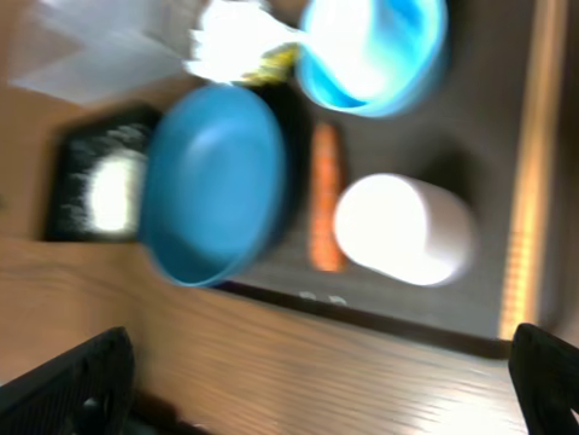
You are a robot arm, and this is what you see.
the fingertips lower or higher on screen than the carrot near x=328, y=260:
Lower
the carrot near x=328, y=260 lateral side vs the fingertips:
Right
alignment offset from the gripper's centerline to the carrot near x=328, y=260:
1.2 cm to the right and 9.9 cm down
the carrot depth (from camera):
32.9 cm
